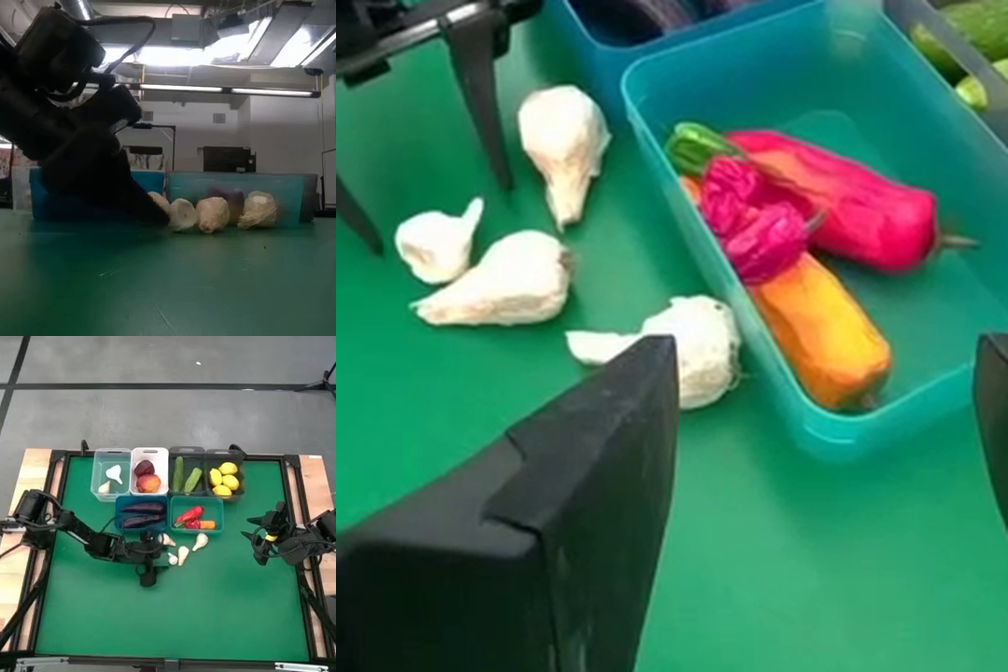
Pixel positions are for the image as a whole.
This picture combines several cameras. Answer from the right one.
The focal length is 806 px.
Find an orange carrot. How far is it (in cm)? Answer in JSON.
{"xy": [811, 332], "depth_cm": 30.8}
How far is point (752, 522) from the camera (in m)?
0.299
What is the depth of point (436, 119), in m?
0.418
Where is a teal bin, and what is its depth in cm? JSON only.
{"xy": [959, 329], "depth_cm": 34.3}
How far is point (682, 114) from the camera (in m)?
0.377
